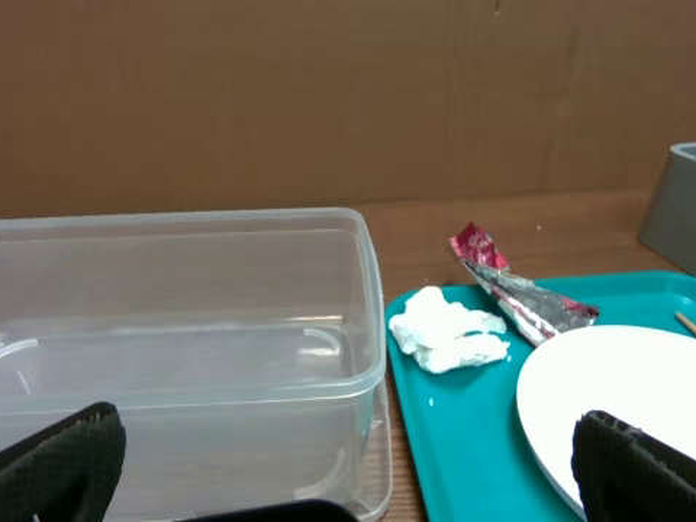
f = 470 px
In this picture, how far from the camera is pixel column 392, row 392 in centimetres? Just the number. 32.8
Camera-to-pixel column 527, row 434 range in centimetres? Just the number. 26.6
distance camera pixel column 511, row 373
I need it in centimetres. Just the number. 34.1
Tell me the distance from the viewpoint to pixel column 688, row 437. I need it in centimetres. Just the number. 28.3
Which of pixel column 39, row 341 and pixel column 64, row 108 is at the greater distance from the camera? pixel column 64, row 108
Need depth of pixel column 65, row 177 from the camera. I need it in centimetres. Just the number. 58.4
